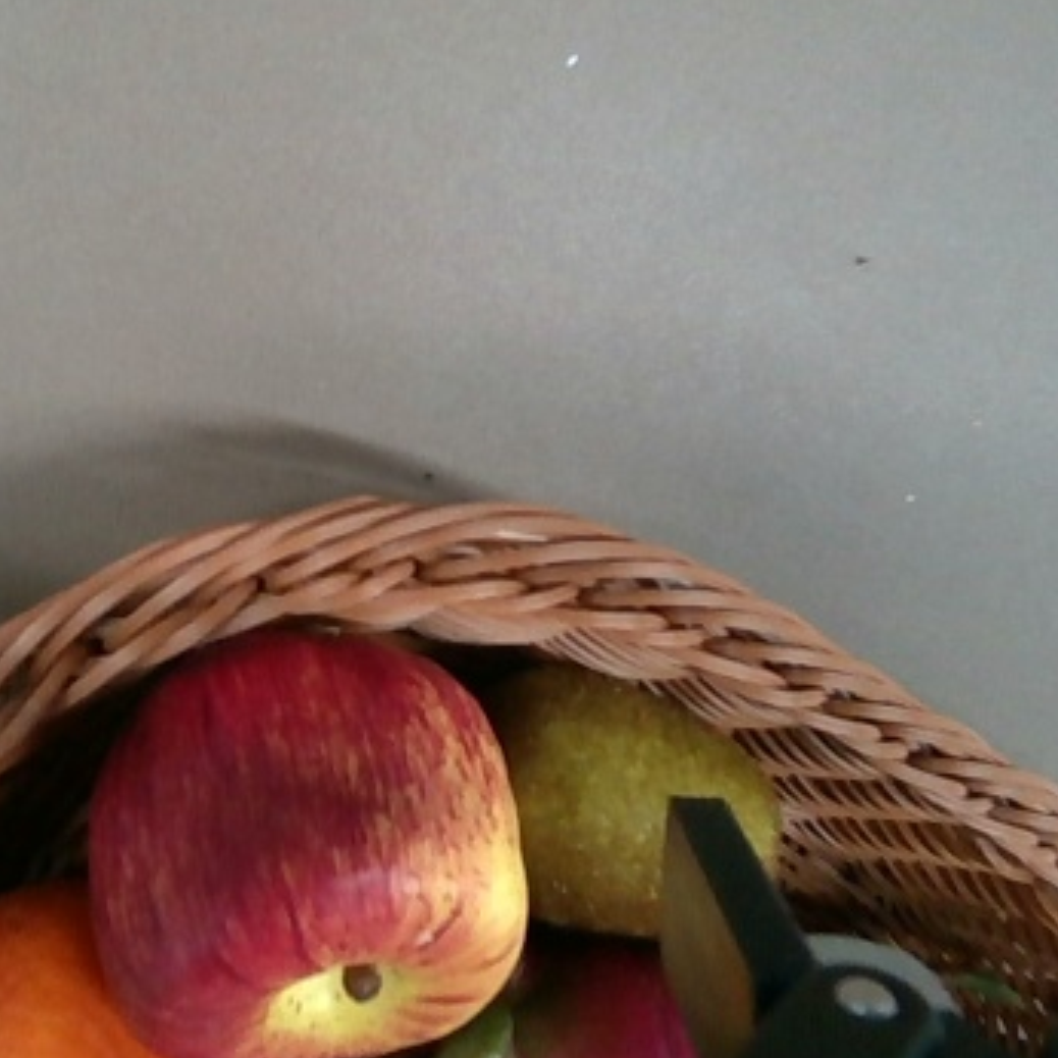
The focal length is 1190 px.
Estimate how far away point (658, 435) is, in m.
0.270
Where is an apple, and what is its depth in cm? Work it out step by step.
Location: (307, 848)
Endpoints: (91, 876), (519, 823)
Apparent span = √((519 - 91)² + (876 - 823)²) = 431 px
True span ≈ 6.7 cm
Depth = focal length × true span / apparent span = 1190 × 6.7 / 431 = 18.5 cm
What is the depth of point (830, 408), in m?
0.278
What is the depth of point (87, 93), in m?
0.230
